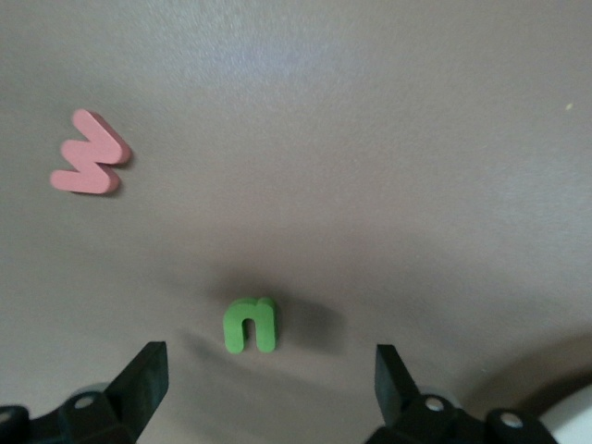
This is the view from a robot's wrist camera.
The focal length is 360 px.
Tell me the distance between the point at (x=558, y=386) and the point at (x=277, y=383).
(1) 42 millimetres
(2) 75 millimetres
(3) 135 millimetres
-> 3
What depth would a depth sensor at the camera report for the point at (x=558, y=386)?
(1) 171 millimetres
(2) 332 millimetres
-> 1
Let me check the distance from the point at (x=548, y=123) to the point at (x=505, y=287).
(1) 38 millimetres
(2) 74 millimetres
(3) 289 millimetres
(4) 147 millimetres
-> 2
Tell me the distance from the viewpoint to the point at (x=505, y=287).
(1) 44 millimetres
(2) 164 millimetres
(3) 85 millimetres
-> 2
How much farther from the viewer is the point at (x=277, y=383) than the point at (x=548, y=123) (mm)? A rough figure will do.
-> 23 millimetres.
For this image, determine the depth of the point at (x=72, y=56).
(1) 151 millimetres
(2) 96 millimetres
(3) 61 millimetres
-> 1
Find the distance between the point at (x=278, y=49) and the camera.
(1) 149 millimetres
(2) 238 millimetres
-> 1
